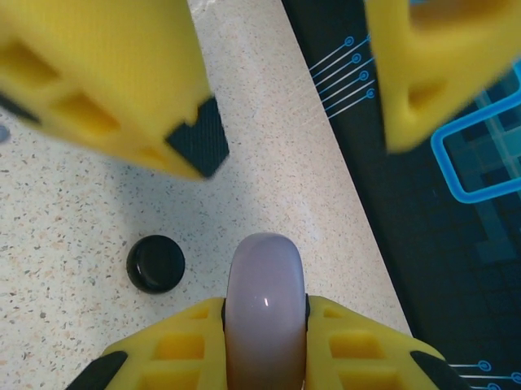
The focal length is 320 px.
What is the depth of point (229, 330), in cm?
7.3
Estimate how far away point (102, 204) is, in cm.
26.3
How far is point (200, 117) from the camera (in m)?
0.068
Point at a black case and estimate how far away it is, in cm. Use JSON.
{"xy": [155, 263], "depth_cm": 25.8}
